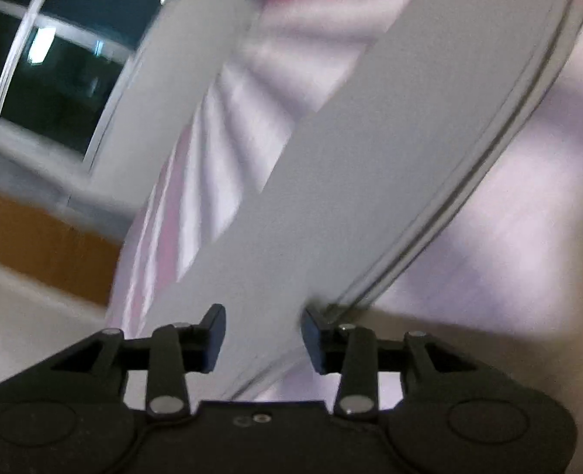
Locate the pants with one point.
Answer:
(358, 151)

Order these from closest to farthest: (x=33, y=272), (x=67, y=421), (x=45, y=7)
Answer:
(x=67, y=421)
(x=45, y=7)
(x=33, y=272)

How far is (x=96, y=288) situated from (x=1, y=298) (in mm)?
923

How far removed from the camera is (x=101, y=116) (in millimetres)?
1730

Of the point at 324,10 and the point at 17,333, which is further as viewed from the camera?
the point at 17,333

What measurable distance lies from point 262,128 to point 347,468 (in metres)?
0.428

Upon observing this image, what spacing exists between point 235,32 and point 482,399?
7.048 feet

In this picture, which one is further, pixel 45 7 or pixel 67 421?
pixel 45 7

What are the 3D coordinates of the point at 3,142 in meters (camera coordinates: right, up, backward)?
(-2.077, 0.709, -1.489)

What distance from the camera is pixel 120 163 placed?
1911 mm

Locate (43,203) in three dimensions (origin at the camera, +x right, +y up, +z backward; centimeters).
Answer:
(-171.9, 24.2, -168.0)

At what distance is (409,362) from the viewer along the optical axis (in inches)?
3.23

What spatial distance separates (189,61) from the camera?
1710 millimetres

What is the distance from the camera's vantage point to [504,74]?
0.136 m

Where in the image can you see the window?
[43, 69]

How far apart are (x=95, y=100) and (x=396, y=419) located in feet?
7.565

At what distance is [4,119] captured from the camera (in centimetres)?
143.8

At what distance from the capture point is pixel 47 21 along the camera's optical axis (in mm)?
1237

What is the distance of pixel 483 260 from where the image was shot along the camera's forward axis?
0.136m
